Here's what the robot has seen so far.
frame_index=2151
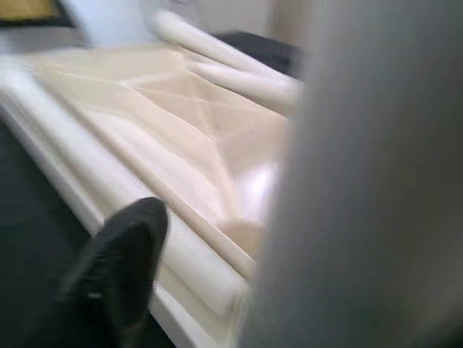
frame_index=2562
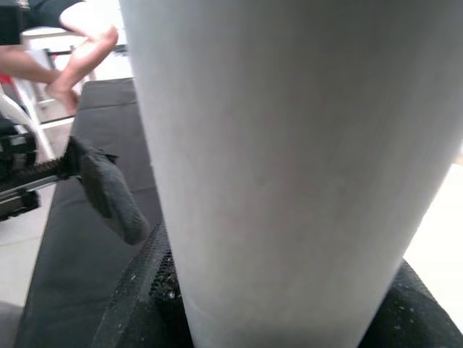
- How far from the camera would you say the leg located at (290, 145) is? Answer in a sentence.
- That's 4.5 centimeters.
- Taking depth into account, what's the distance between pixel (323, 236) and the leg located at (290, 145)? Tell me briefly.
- Close to 1.9 centimeters.
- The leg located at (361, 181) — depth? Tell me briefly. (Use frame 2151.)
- Around 6.5 centimeters.
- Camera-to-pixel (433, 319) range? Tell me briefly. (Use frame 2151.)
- 6.8 centimeters or so.
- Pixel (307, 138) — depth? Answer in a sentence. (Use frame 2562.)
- I'd estimate 4.4 centimeters.
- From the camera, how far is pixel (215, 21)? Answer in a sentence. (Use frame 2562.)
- That's 3.9 centimeters.
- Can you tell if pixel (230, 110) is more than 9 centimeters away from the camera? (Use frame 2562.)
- no
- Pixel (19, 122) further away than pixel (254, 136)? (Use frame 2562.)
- yes
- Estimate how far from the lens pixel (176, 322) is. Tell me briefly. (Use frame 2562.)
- 6.4 centimeters, roughly.
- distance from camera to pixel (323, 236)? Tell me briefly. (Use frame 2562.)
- Depth: 5.2 centimeters.
